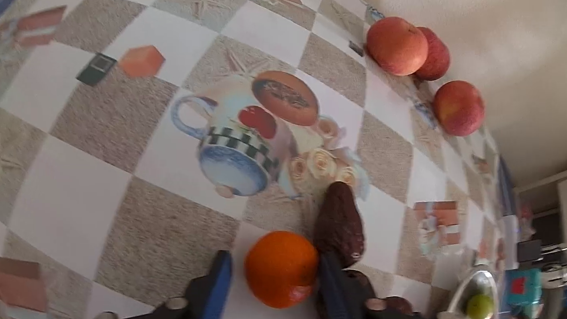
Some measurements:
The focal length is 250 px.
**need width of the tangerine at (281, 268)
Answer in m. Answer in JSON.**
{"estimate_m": 0.04}

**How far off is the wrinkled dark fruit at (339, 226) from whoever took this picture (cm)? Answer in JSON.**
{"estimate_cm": 13}

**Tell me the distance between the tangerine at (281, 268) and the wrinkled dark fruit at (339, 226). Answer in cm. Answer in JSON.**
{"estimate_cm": 4}

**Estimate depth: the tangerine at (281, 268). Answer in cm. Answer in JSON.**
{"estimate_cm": 11}

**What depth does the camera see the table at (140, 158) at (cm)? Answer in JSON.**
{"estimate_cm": 12}

